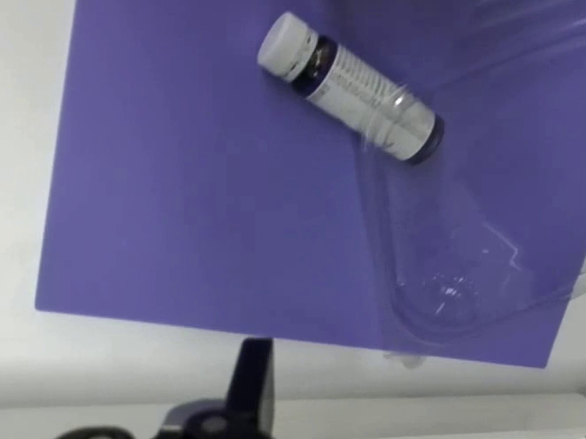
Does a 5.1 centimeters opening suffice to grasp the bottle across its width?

Yep

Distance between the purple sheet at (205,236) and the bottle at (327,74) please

~8.2 centimeters

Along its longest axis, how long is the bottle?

It measures roughly 8.2 centimeters.

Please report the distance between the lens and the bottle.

Maybe 24.5 centimeters.

